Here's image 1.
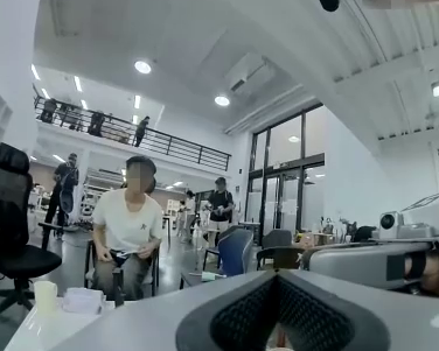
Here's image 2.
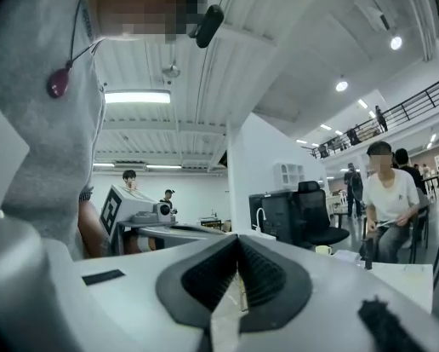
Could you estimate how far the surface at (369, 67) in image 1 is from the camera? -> 129 cm.
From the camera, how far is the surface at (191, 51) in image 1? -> 493 cm.
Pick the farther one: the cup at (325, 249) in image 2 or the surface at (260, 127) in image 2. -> The surface at (260, 127) in image 2.
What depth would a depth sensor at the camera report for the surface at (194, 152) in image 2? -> 411 cm.
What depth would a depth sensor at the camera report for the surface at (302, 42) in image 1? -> 131 cm.
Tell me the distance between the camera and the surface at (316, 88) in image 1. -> 161 cm.
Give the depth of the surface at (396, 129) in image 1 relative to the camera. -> 197 cm.
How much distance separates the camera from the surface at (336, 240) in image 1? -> 231 cm.
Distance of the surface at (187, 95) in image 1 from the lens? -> 675 cm.
